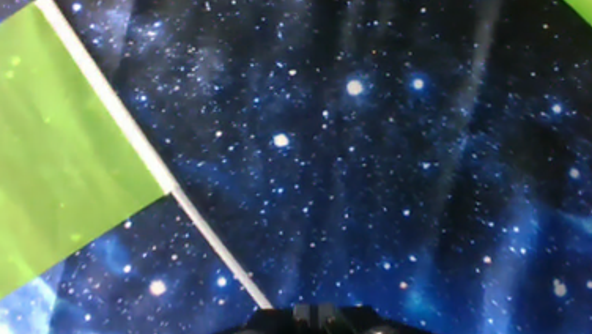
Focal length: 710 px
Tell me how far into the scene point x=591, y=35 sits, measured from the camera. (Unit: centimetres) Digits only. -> 40.2
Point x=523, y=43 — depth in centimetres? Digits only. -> 40.5
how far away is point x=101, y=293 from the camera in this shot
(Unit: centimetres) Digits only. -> 43.5
